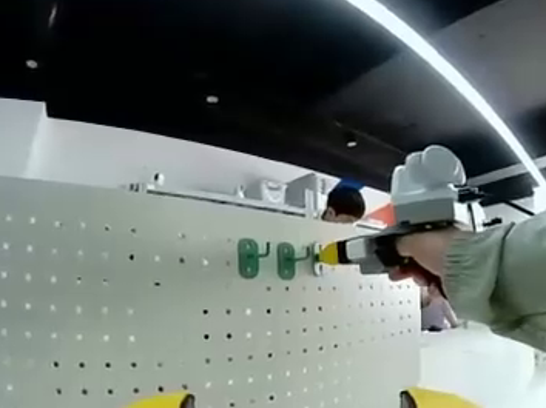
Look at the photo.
How far off is point (x=125, y=211) from whoever took this picture? (in m)
0.29 m
Along the viewing direction, how far away is point (x=491, y=162)? (in m)
4.02 m
Point (x=125, y=211) and point (x=522, y=334): distance? (in m)
0.37 m
How far off is point (x=232, y=2) from whoever took this picture? (in m)
1.92 m
Estimate the camera's range to point (x=429, y=404). (in m)
0.08 m
Please compute the straight-line distance between point (x=232, y=2) and point (x=491, y=162). (in m)
4.12 m
